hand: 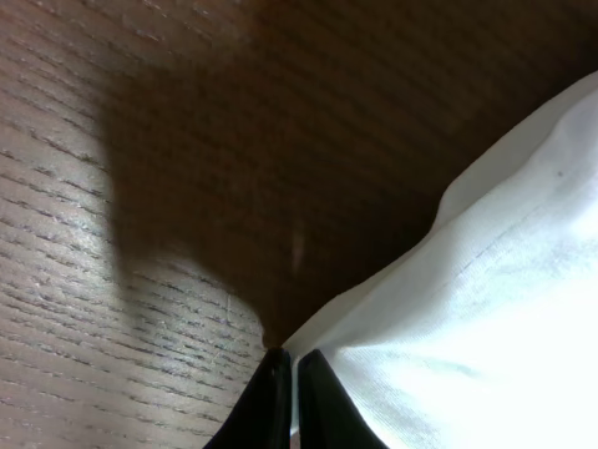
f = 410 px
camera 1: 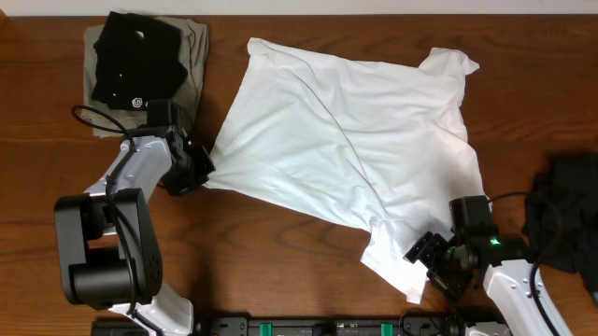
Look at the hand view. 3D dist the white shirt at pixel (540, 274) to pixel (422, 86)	0.060 m
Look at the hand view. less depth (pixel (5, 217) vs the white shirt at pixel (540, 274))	Pixel (5, 217)
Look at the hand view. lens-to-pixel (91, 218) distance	0.081 m
